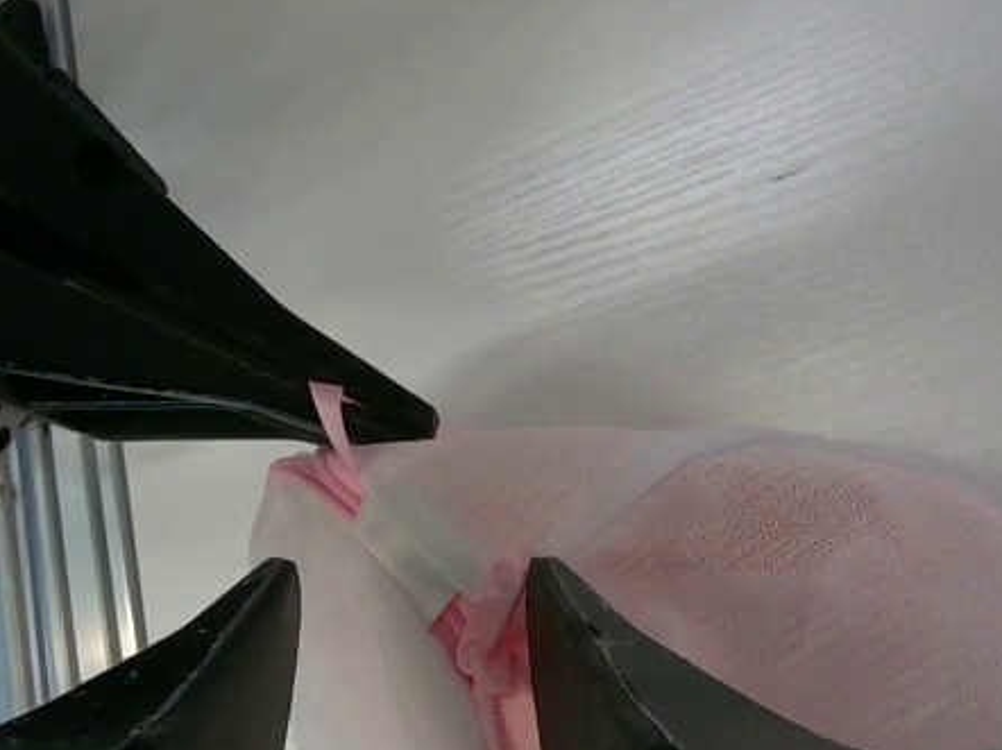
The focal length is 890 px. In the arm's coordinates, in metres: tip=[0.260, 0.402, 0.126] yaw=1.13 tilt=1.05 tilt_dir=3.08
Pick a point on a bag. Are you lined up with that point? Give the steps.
Bag: at (928, 612)
Where the gripper would land, going straight down: (443, 573)
Gap right in the image ≈ 0.072 m
Gap up in the image ≈ -0.009 m
Image right, in the arm's axes = (cos(yaw), sin(yaw)) = (cos(1.13), sin(1.13)) = (0.427, 0.904)
Image up, in the arm's axes = (-sin(yaw), cos(yaw)) = (-0.904, 0.427)
Move = gap right · image right + gap up · image up = 0.072 · (0.427, 0.904) + (-0.009) · (-0.904, 0.427) = (0.039, 0.061) m
New position = tip + move = (0.260, 0.402) + (0.039, 0.061) = (0.299, 0.463) m
Length of the move = √(0.039² + 0.061²) = 0.072 m
Lined up (within 0.02 m)? 0.072 ≥ 0.02, so no
